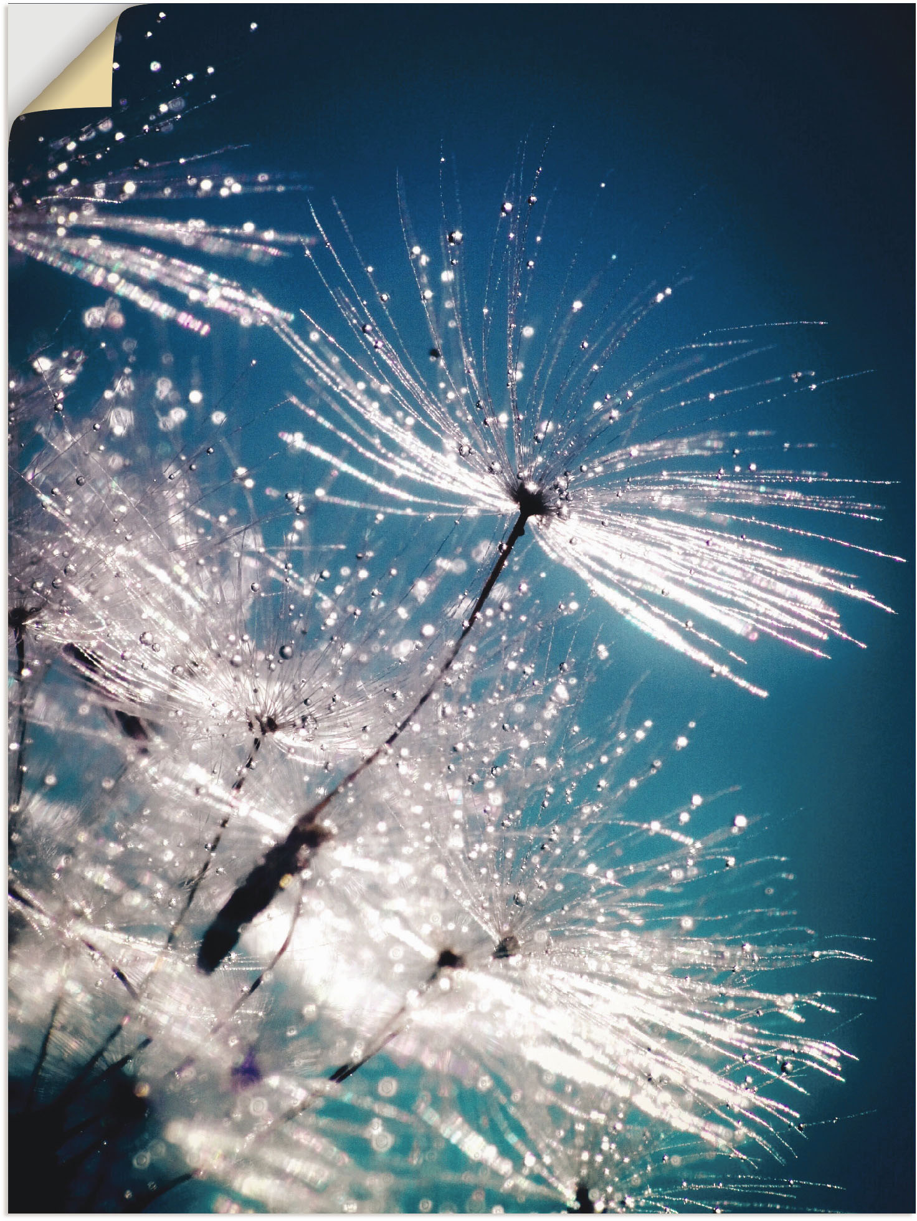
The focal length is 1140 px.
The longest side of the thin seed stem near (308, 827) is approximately 0.5 in.
